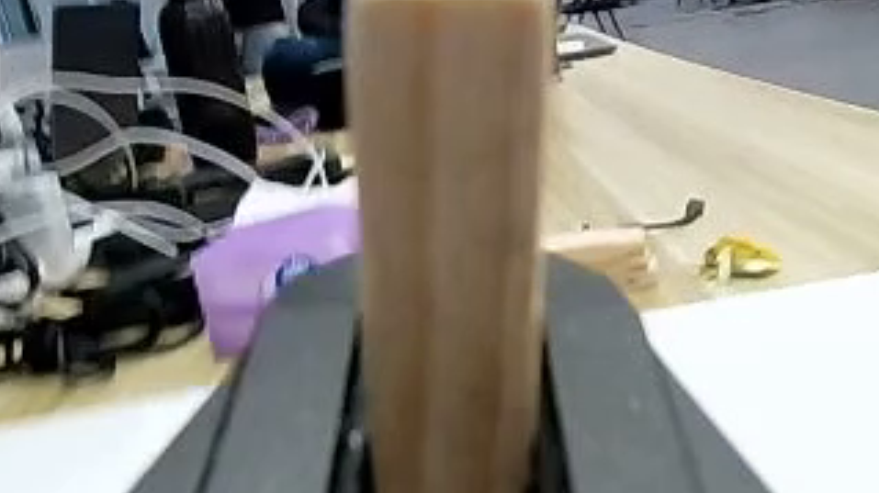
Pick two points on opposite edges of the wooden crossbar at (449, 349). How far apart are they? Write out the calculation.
Physical size: about 1.4 cm
Edge pixels: (365, 349), (541, 349)
Apparent size = 541 - 365 = 176 px
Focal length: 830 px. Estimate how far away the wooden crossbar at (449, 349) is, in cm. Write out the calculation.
Distance from the camera = focal length * physical size / apparent size = 830 * 1.4 / 176 = 6.6 cm
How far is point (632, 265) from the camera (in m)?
0.486
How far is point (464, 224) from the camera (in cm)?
6.0
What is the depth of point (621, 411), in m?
0.065
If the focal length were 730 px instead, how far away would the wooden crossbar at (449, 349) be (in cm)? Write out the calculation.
Distance from the camera = focal length * physical size / apparent size = 730 * 1.4 / 176 = 5.8 cm
